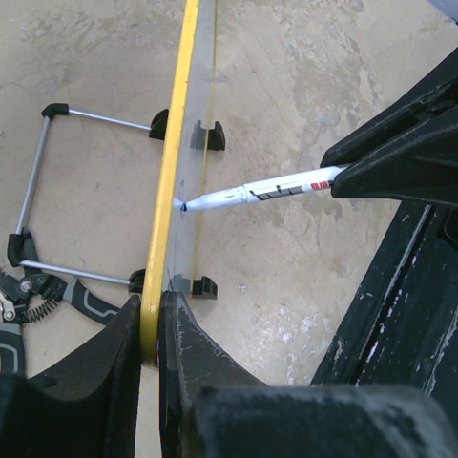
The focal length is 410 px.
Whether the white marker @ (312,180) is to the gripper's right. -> Yes.
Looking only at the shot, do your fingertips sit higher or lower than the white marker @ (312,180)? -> The fingertips are lower in the shot.
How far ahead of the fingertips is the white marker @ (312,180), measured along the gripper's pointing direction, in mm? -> 67mm more.
